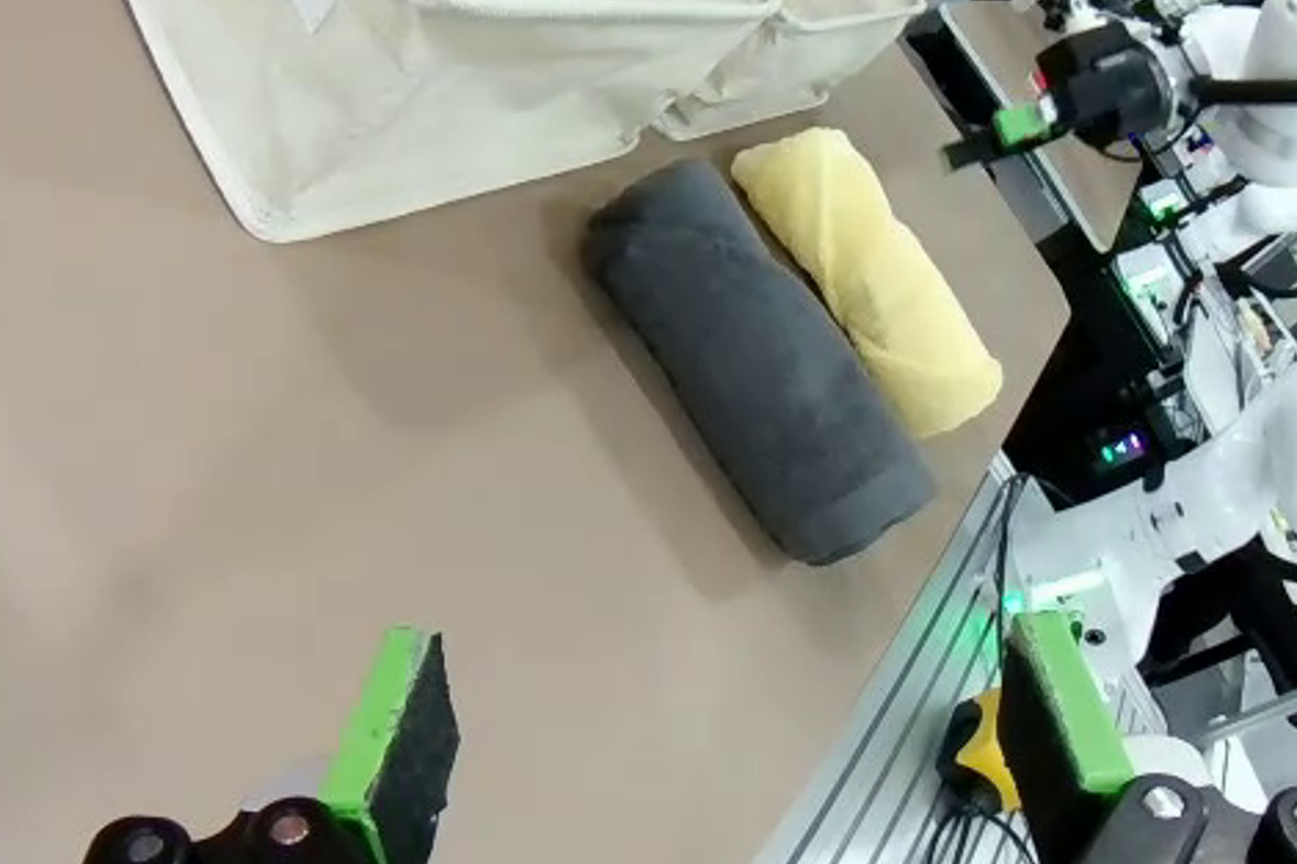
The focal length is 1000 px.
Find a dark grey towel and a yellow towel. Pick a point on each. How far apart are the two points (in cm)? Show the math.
Dark grey towel: pixel (779, 396), depth ≈ 46.7 cm
Yellow towel: pixel (809, 186), depth ≈ 62.2 cm
Gap across the image ≈ 13.1 cm
Depth gap = 62.2 - 46.7 = 15.5 cm
Straight-line distance = √(gap across the image² + depth gap²) = √(13.1² + 15.5²) = 20.3 cm
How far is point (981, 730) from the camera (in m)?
0.764
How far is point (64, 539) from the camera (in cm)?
26.1
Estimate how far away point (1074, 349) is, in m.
2.042
